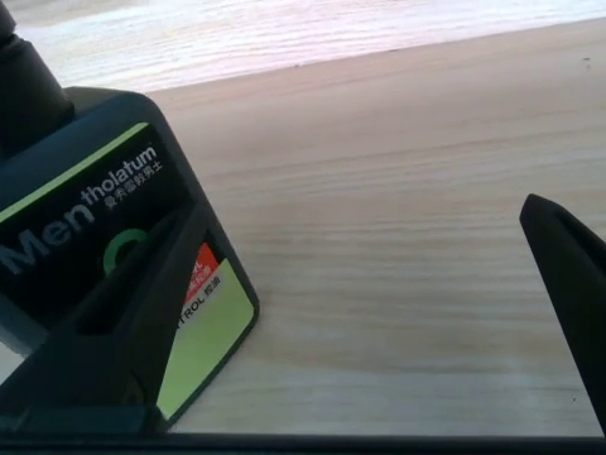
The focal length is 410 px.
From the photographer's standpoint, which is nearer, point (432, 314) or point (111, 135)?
point (111, 135)

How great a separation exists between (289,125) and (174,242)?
7.58 inches

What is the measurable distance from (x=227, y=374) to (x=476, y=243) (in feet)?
0.370

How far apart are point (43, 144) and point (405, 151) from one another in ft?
0.579

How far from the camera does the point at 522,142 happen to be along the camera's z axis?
0.208 m

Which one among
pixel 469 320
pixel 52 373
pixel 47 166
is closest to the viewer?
pixel 52 373

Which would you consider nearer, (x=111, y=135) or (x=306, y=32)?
(x=111, y=135)

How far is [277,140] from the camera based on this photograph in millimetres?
273

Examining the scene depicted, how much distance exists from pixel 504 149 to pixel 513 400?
0.134m

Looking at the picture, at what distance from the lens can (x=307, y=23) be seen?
1.095ft

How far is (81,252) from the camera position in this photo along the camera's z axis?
11.0 centimetres

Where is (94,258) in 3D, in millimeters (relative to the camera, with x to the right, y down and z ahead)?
(-54, 8, 113)

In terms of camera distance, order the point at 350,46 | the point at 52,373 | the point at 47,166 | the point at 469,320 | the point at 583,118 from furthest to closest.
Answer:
the point at 350,46 > the point at 583,118 > the point at 469,320 > the point at 47,166 > the point at 52,373

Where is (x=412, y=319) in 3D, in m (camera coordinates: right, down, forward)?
(0.041, 0.035, 0.152)

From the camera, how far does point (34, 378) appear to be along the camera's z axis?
0.232ft

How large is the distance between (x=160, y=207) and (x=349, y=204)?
0.108 metres

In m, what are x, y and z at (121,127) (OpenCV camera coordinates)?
(-0.047, -0.026, 0.111)

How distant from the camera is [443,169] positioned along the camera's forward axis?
20.9 cm

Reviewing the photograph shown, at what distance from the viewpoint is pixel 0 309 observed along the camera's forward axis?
100 mm

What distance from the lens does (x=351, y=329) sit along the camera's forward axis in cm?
15.6

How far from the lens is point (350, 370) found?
0.474ft

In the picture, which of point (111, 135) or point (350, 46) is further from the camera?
point (350, 46)

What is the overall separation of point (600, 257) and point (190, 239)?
10.1 cm
